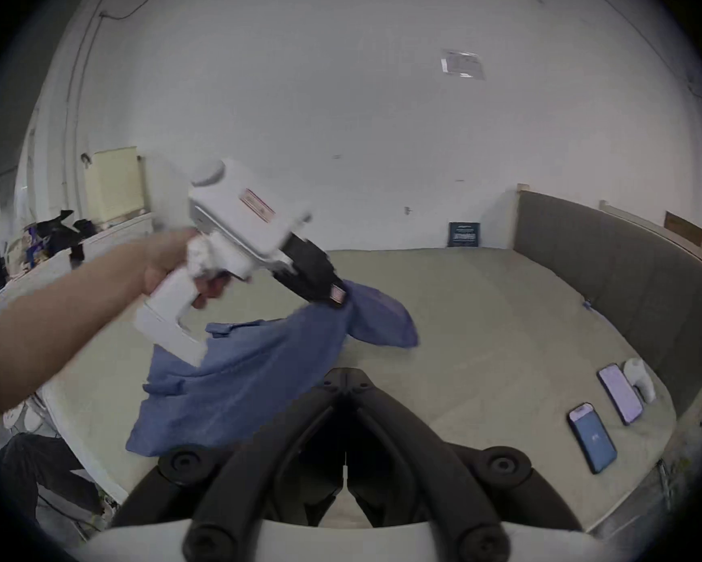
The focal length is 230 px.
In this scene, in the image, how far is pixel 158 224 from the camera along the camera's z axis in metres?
1.236

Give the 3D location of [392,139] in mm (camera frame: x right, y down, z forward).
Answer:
(197, -661, 932)

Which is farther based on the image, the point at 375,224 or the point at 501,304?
the point at 375,224

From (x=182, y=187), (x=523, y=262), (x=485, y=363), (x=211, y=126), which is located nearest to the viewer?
(x=485, y=363)

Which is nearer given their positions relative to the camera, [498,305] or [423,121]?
[498,305]

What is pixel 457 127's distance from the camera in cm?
86.3

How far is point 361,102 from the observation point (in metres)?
0.864

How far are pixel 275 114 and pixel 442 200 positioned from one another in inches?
37.42

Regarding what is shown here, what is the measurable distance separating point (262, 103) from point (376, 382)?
129.7cm

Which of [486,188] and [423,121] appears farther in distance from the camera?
[486,188]

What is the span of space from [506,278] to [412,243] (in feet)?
1.728

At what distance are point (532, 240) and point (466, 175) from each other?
1.458 feet

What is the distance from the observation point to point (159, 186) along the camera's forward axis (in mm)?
1111

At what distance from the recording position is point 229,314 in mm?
644

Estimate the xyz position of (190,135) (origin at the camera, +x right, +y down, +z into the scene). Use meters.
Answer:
(-0.962, -0.853, 0.962)

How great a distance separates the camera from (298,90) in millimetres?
849

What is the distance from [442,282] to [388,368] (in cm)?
42.5

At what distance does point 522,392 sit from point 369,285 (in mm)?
560

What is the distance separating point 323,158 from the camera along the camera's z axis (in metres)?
0.999

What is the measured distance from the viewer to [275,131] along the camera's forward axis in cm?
95.1

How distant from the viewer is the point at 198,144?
987mm

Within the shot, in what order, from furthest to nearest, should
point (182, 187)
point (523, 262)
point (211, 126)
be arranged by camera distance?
1. point (182, 187)
2. point (211, 126)
3. point (523, 262)

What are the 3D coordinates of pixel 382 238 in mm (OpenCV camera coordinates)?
(158, -216, 1141)
